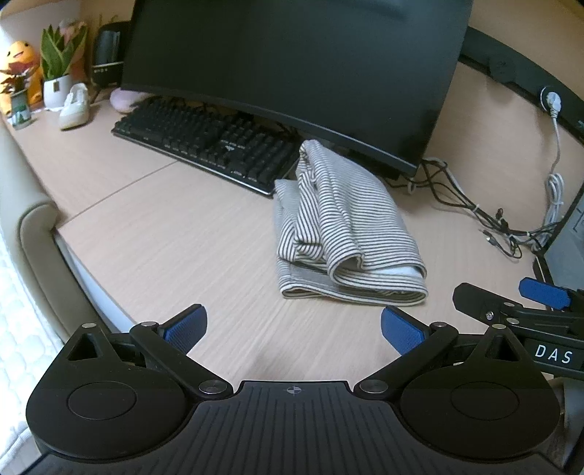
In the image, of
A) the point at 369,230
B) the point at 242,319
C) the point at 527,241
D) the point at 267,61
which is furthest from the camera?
the point at 527,241

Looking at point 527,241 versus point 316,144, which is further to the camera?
point 527,241

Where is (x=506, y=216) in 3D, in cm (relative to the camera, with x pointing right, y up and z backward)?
(48.9, 5.6, -49.0)

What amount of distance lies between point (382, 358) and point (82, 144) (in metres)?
0.69

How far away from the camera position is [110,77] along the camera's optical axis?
0.66 m

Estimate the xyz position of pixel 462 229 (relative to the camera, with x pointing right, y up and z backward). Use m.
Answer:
(0.329, 0.023, -0.462)

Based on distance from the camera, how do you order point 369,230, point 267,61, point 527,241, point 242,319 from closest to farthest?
point 242,319 < point 369,230 < point 267,61 < point 527,241

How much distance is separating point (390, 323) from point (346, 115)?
33.4 centimetres

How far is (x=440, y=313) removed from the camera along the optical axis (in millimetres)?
297

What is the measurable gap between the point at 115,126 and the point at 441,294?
713 millimetres

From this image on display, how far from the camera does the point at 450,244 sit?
0.41 m

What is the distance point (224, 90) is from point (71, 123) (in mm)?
484

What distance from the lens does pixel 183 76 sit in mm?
454

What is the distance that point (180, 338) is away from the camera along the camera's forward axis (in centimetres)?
10.3

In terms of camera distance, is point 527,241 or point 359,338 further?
point 527,241

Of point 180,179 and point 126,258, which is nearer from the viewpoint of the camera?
point 126,258

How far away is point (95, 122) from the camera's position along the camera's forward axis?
56.0cm

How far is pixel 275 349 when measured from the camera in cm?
23.2

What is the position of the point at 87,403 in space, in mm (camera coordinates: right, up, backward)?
(-48, -37, -41)

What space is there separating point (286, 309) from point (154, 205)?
0.23 meters

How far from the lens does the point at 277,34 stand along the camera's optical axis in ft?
1.14

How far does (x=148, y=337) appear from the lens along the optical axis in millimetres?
79

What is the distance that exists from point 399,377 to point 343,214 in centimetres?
21.3
